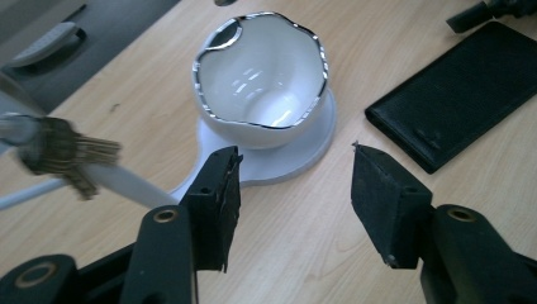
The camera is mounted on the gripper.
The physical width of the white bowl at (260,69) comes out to 119 millimeters.
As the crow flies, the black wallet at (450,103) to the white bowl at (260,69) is 207 millimeters.
